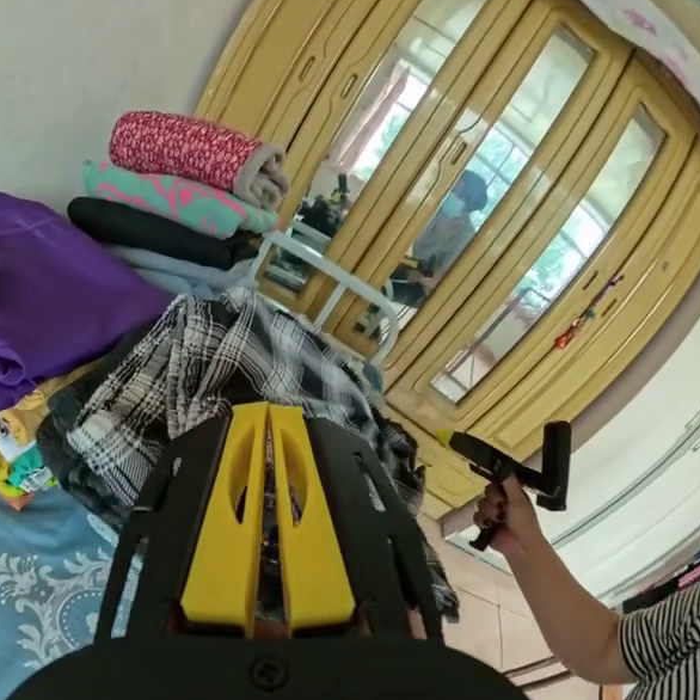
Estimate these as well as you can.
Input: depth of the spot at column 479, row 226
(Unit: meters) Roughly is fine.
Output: around 0.97 meters
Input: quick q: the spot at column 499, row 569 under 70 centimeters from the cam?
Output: no
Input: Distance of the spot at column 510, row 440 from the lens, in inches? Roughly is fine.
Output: around 50 inches
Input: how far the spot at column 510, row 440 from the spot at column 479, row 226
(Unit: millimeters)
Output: around 808 millimeters
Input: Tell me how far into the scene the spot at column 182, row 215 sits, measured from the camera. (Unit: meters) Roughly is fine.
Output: around 0.54 meters
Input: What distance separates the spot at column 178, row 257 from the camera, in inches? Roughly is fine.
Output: around 23 inches
